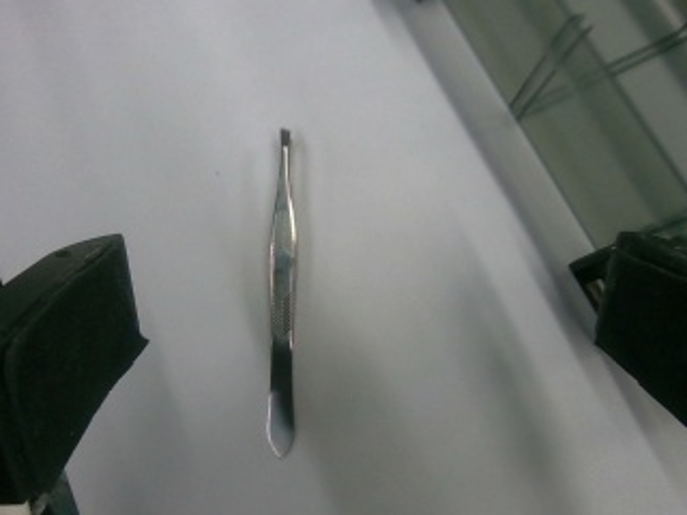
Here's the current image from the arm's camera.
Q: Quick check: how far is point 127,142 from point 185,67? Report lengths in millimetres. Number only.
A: 30
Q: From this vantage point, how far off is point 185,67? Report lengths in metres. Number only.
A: 0.14
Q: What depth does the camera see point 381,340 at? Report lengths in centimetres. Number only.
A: 13
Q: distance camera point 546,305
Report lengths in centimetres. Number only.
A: 13
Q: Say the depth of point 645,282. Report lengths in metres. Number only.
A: 0.08
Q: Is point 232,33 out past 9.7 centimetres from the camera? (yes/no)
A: yes
